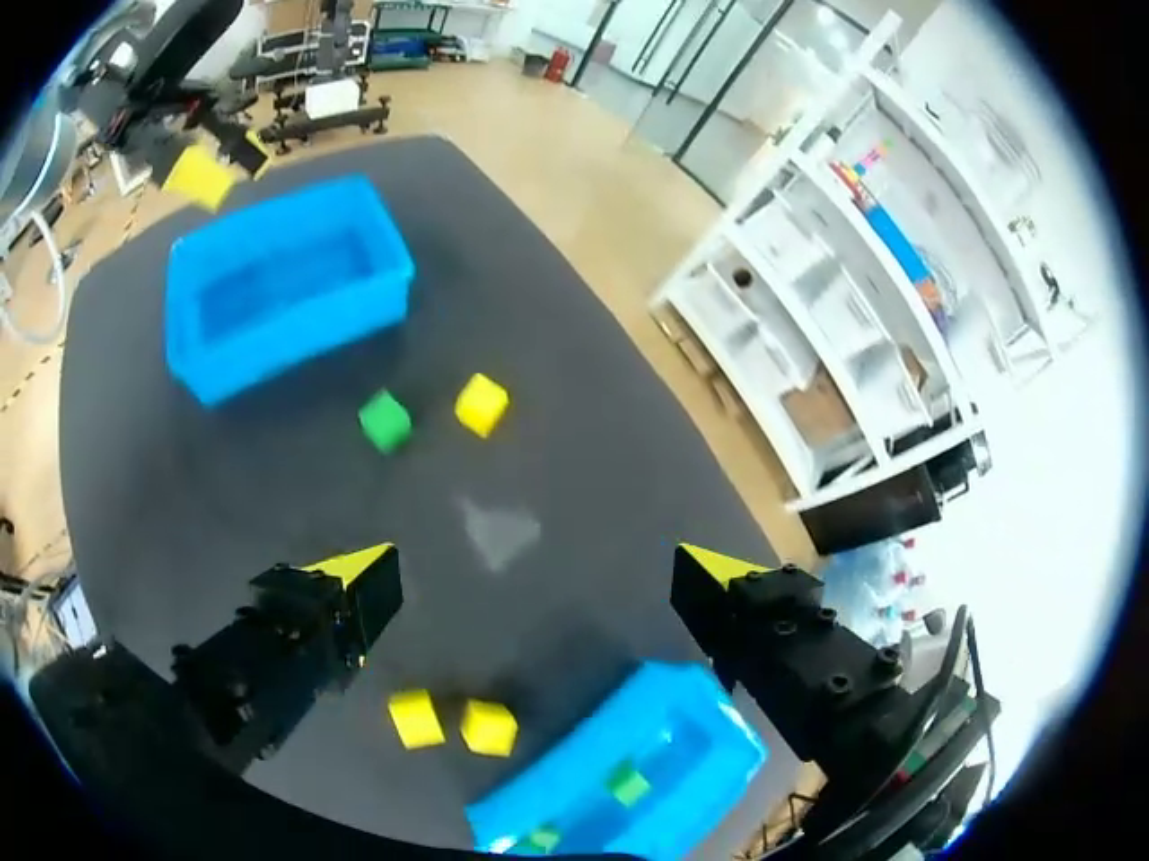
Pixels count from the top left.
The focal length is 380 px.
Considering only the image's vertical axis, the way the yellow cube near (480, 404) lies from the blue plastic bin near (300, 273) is down.
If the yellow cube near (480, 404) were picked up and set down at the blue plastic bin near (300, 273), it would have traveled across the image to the left.
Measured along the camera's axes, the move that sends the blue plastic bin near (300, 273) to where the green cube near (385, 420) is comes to 14.0 cm right, 15.8 cm down and 4.6 cm back.
